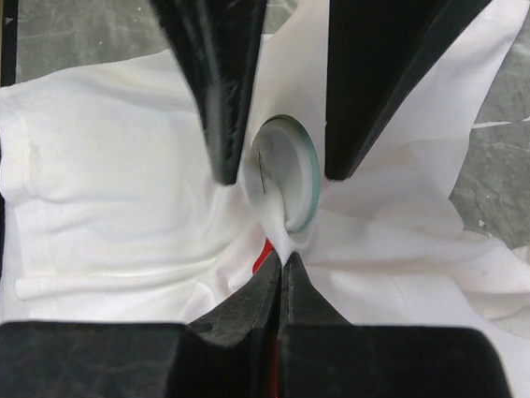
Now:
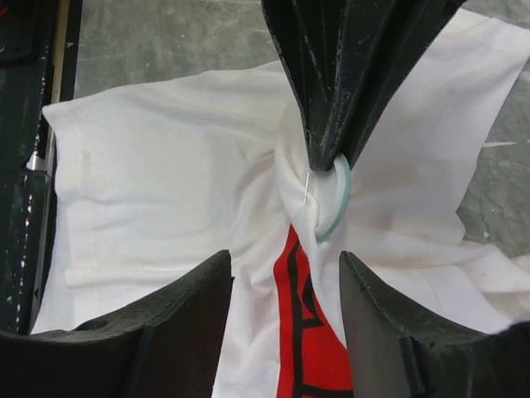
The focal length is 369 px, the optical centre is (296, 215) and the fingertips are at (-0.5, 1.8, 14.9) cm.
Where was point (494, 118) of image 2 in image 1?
[485, 96]
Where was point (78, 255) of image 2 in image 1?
[31, 262]
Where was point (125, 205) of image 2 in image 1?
[83, 204]
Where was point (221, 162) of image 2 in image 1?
[189, 152]
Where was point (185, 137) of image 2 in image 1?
[148, 124]
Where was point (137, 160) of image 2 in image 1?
[94, 152]
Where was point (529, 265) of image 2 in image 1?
[524, 254]
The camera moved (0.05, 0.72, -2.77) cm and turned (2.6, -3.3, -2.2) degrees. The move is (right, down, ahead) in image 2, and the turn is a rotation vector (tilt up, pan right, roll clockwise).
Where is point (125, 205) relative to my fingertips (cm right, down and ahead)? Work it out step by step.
Match in image 1: (83, 204)
Lens distortion: small, but the shift is too small to rely on once the turn is undone
Estimated depth ≈ 32.5 cm
Right of the camera = (x − centre x) × depth / focal length = (125 − 296) × 32.5 / 369 = -15.1 cm
Down from the camera = (y − centre y) × depth / focal length = (205 − 215) × 32.5 / 369 = -0.9 cm
Offset = (right, down, depth) − fingertips = (-15.1, -0.9, 32.5) − (-0.5, 1.8, 14.9) = (-14.6, -2.7, 17.6) cm
Between the fingers? no
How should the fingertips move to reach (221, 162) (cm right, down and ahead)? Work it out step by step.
Match in image 1: (189, 152)
Lens distortion: small
Without the rotation = (189, 152) rotated by (-2.6, 3.3, 2.2) degrees = (214, 166)
Disparity in x = 214 − 221 = -7 px, too small to triangulate
Estimated depth ≈ 31.2 cm
Right of the camera = (x − centre x) × depth / focal length = (221 − 296) × 31.2 / 369 = -6.3 cm
Down from the camera = (y − centre y) × depth / focal length = (162 − 215) × 31.2 / 369 = -4.5 cm
Offset = (right, down, depth) − fingertips = (-6.3, -4.5, 31.2) − (-0.5, 1.8, 14.9) = (-5.8, -6.3, 16.3) cm
Between the fingers? no
